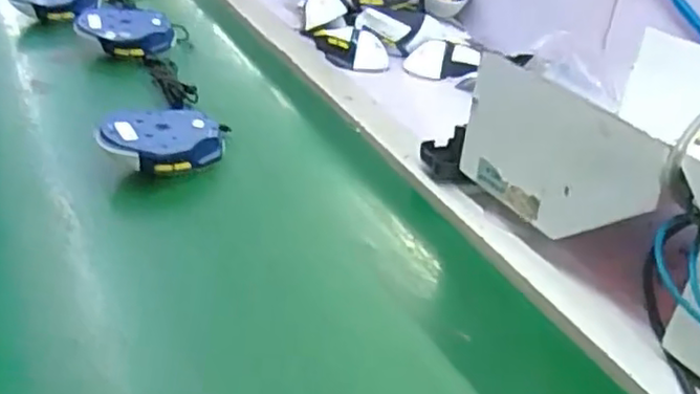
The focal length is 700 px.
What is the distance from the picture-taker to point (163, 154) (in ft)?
2.139

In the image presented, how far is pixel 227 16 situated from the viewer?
1.153 meters

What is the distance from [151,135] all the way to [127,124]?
1.04 inches

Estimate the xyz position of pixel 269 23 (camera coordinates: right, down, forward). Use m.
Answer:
(-0.131, -0.284, 1.140)

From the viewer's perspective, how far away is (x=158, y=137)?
2.165 feet

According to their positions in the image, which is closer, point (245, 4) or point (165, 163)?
point (165, 163)

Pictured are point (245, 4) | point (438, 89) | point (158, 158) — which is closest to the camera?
point (158, 158)

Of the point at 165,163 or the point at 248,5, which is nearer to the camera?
the point at 165,163

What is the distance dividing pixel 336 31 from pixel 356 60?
0.053m

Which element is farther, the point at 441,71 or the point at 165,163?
the point at 441,71

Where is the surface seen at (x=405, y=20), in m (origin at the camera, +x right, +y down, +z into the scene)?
(0.075, -0.242, 0.953)

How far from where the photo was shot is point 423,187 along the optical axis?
696 mm

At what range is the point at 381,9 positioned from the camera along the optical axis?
38.03 inches

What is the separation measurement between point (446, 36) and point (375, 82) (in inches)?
4.80

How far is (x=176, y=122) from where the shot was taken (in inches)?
26.98

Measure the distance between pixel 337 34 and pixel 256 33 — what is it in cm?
15.9

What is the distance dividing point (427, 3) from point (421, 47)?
0.376ft

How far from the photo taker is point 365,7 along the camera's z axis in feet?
3.208

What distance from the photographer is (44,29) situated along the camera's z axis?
0.984 m

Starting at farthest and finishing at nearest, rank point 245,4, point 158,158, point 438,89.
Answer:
point 245,4 → point 438,89 → point 158,158

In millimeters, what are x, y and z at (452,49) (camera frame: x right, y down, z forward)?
(137, -198, 934)

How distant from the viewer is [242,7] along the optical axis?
3.938 ft
